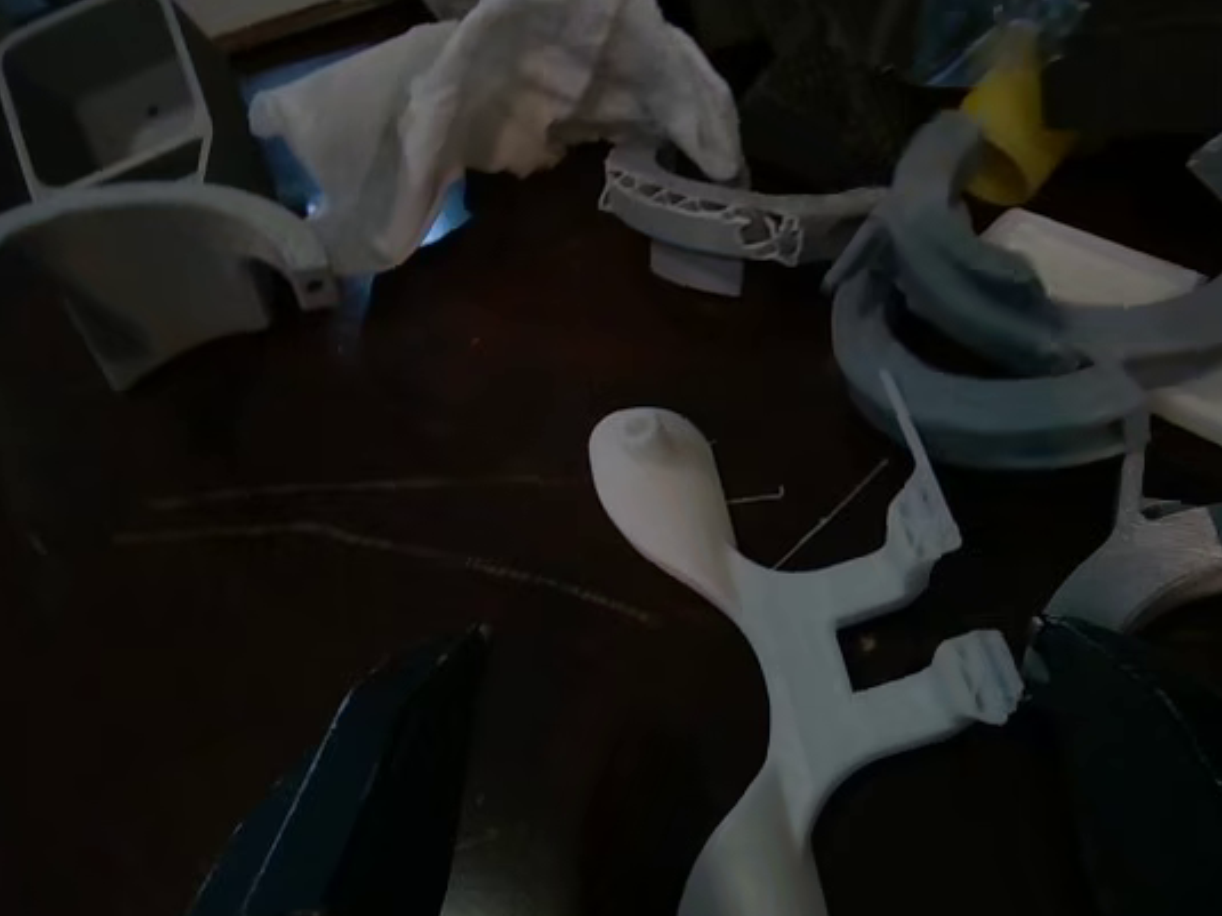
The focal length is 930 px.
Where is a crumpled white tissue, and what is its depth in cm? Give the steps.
Location: (526, 71)
Opposite edges: (297, 157), (701, 49)
Size in pixels = √((701 − 297)² + (157 − 49)²) = 418 px
Physical size ≈ 8.2 cm
Depth = focal length × physical size / size in pixels = 930 × 8.2 / 418 = 18.2 cm
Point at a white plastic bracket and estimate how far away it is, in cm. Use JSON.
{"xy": [766, 665], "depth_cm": 12.2}
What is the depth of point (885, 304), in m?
0.14
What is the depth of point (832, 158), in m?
0.17
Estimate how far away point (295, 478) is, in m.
0.18
